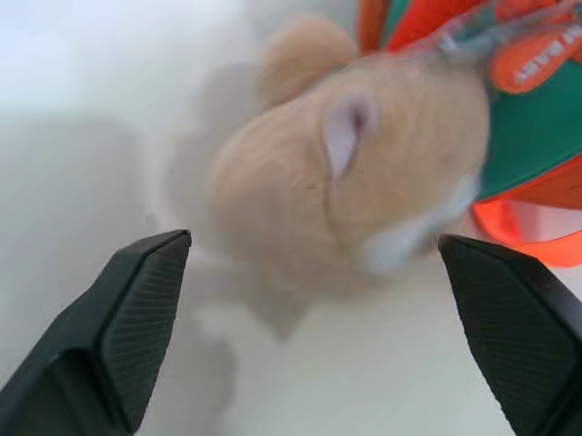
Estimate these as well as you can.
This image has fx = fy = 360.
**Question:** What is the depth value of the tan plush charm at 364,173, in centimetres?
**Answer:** Roughly 9.4 centimetres.

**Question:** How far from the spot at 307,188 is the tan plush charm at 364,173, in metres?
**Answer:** Roughly 0.015 metres.

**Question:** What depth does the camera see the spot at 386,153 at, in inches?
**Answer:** Roughly 3.7 inches.

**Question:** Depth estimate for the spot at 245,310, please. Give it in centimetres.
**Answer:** Roughly 13.2 centimetres.

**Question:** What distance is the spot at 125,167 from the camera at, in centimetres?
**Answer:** Roughly 13.8 centimetres.

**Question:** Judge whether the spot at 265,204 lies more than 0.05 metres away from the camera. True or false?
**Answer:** True.

